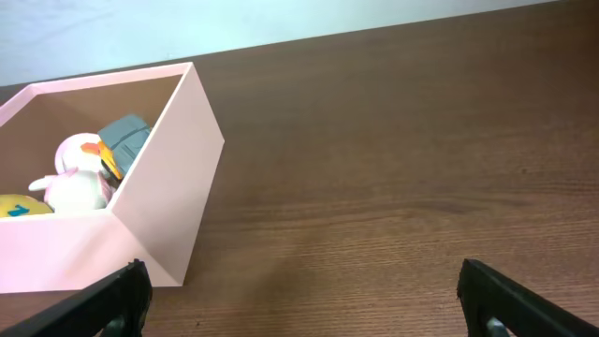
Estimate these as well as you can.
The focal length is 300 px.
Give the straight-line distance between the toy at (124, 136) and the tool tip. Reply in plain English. The fingertips are 0.249 m from the toy at (124, 136).
